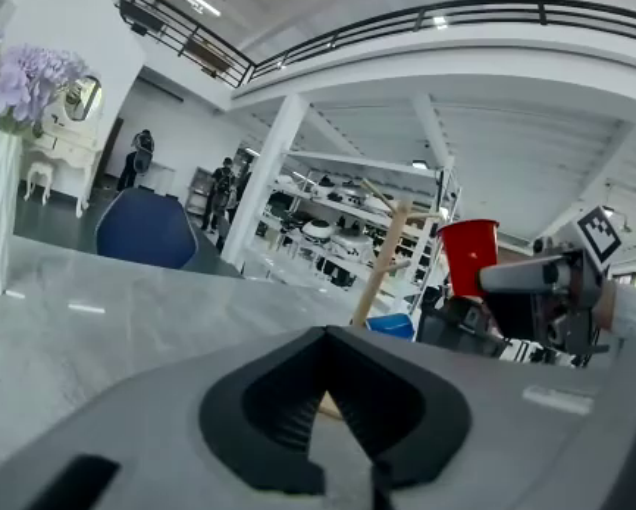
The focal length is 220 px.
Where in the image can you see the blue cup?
(389, 327)

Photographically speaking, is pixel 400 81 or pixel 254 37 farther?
pixel 254 37

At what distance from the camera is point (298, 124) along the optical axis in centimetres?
254.2

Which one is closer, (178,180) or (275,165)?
(275,165)

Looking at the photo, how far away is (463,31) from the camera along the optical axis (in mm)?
991

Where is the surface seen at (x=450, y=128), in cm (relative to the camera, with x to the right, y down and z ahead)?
(163.6, -150.0, 218.6)

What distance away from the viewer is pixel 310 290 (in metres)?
0.821

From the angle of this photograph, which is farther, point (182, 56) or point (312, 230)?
point (182, 56)

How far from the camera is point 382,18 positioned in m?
1.795

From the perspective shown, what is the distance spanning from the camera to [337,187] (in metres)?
2.039

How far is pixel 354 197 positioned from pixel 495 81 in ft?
4.958

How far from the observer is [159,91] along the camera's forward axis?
3.274 meters

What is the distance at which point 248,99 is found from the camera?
3.212 meters

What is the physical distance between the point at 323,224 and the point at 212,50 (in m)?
4.663

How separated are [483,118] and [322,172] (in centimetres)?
211.0

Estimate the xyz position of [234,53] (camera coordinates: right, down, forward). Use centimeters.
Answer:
(-199.7, -457.8, 367.9)

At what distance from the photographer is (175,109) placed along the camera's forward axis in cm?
369.2

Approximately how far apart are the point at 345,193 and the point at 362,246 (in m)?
0.511
